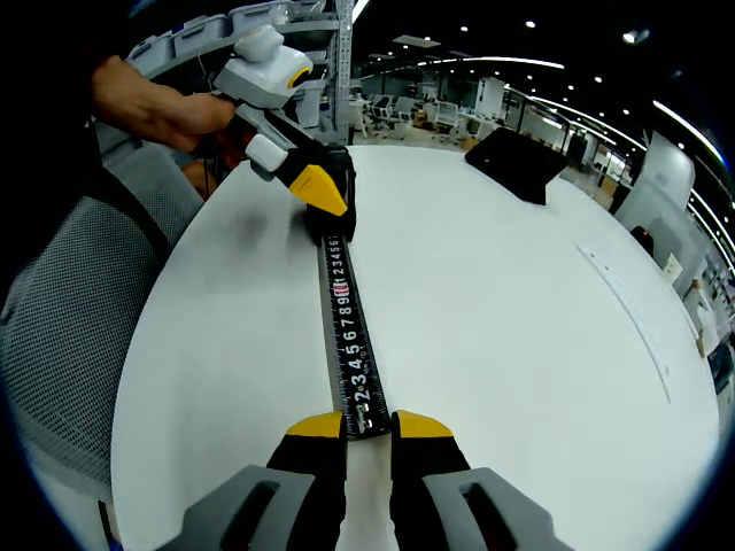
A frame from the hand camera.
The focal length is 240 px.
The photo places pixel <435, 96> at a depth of 3.784 meters.
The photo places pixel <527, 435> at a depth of 0.113 meters.
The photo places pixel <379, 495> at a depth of 0.094 meters.
